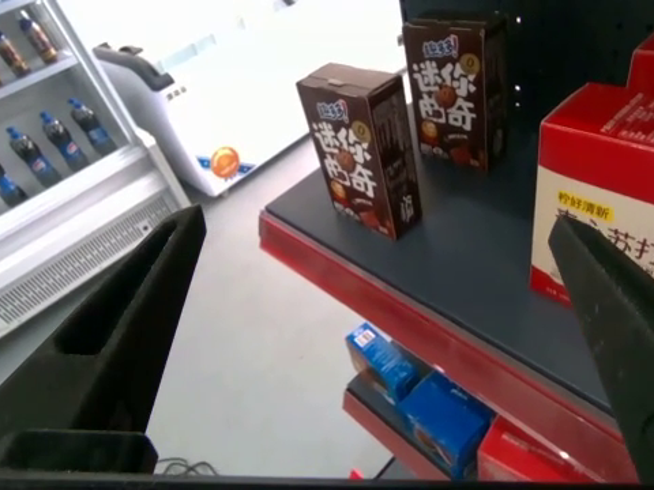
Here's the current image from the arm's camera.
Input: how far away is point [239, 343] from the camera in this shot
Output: From where the picture was taken, point [239, 343] is about 1.62 m away.
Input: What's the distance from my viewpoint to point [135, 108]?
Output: The distance from the camera to point [135, 108] comes out to 2.15 m.
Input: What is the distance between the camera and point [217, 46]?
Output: From the viewpoint of this photo, point [217, 46] is 2.10 m away.
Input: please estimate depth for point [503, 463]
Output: Point [503, 463] has a depth from the camera of 0.50 m.
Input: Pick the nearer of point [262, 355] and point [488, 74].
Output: Of point [262, 355] and point [488, 74], the lower depth value goes to point [488, 74].
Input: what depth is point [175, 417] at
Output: The depth of point [175, 417] is 1.47 m.
